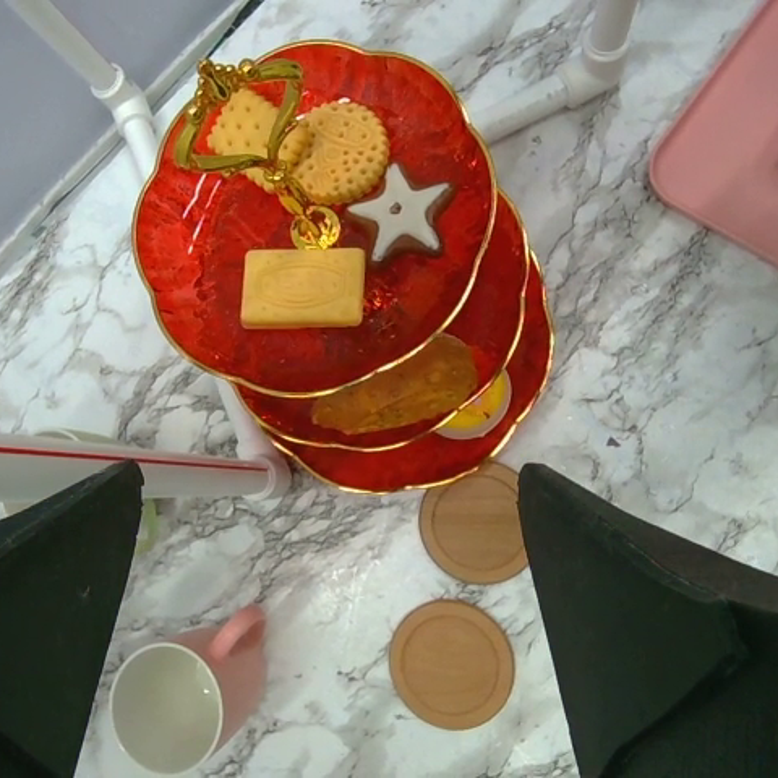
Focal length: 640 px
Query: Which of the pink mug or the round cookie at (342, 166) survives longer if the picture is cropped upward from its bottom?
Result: The round cookie.
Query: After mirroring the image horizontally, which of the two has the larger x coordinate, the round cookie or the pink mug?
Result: The pink mug.
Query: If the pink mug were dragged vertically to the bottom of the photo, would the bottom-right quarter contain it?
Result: No.
